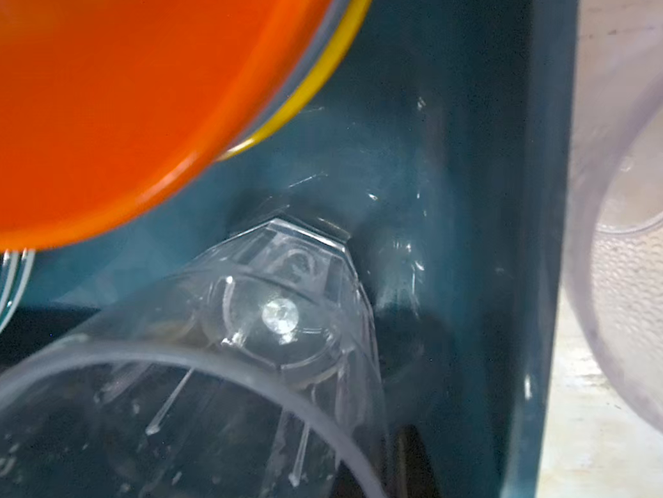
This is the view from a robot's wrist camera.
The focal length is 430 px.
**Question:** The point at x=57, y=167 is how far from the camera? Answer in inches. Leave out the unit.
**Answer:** 2.6

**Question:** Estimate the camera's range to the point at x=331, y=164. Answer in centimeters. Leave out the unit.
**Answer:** 14.8

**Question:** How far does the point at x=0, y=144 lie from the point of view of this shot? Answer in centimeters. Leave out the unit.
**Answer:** 7.0

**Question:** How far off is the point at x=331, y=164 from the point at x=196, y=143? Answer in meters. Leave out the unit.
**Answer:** 0.102

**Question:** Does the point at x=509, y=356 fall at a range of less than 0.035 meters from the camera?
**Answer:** No.

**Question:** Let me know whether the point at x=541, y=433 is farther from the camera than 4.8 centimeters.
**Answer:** Yes.

